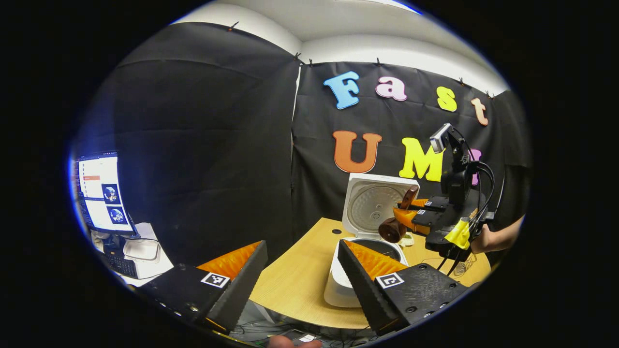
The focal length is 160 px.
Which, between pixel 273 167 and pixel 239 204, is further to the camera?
pixel 273 167

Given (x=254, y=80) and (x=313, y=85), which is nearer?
(x=254, y=80)

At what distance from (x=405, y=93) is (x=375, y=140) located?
488 mm

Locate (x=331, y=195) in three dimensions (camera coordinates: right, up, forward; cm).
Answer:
(14.0, -14.1, 101.5)

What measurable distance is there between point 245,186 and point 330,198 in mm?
551

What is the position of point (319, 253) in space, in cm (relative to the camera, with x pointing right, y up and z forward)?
(3.8, -34.9, 54.9)

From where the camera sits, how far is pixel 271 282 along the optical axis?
1.175 feet

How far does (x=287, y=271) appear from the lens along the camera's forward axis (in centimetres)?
42.2

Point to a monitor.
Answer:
(101, 193)

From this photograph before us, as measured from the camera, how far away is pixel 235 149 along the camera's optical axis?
0.688m

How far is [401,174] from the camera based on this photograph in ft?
2.833

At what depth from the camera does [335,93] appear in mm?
939

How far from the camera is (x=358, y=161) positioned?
95.0 centimetres

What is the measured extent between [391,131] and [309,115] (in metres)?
0.572

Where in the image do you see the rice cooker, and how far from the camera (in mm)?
(340,289), 242 mm

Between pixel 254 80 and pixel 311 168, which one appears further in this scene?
pixel 311 168

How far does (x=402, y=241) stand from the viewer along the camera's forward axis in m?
0.623

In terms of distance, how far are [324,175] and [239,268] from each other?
951mm

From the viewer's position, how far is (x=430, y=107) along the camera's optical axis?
0.713 meters
